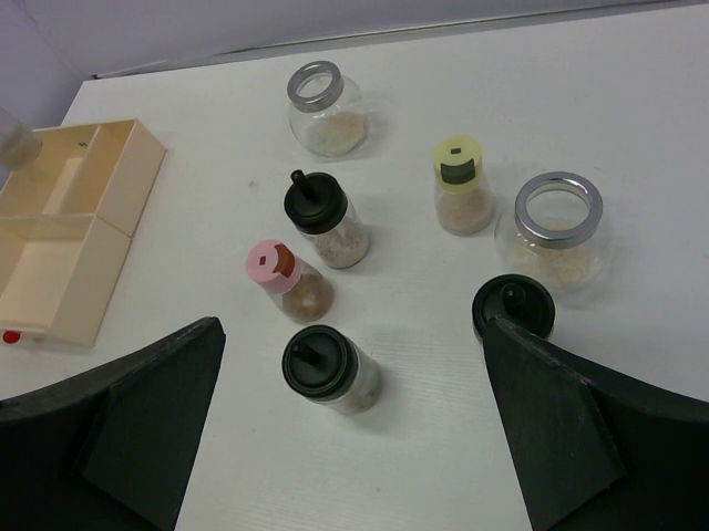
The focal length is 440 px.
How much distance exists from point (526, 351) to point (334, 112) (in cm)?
47.0

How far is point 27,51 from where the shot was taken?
31.63 inches

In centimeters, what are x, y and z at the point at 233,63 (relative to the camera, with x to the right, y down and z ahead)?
(-20.6, -35.1, 75.9)

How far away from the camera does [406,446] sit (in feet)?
1.367

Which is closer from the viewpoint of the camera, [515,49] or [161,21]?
[515,49]

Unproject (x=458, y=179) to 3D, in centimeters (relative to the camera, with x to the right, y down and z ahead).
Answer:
(10.2, -8.0, 41.3)

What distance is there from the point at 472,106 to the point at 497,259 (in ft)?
0.729

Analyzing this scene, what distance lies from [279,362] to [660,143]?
0.483 metres

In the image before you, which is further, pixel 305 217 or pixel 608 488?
pixel 305 217

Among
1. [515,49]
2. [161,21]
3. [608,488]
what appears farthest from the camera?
[161,21]

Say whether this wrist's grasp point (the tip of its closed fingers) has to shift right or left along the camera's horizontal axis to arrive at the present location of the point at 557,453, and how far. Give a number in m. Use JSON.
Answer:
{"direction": "right", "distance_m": 0.044}

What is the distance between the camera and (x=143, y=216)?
0.660m

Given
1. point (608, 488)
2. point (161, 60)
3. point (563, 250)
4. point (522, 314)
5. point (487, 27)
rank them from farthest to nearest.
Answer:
point (161, 60)
point (487, 27)
point (563, 250)
point (522, 314)
point (608, 488)

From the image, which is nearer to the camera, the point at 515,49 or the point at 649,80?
the point at 649,80

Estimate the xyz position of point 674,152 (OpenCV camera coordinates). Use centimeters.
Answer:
(34.6, -12.0, 46.1)

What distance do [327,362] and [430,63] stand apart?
18.46 inches

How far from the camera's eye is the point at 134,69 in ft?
2.838

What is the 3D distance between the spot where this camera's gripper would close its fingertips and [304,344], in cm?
21.9

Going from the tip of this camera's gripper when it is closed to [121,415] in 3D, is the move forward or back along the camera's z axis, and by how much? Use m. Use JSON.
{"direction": "back", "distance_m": 0.062}

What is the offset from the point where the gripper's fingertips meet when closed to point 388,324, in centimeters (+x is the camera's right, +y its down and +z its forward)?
(4.1, 4.5, 32.5)

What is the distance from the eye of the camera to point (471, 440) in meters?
0.402

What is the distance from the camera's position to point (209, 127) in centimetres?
70.2

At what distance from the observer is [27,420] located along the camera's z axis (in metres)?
0.063

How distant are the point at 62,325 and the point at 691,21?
2.807 ft

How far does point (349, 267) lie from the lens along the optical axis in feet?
1.697

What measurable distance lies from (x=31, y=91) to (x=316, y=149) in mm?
629

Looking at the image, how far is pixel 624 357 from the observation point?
1.291 feet
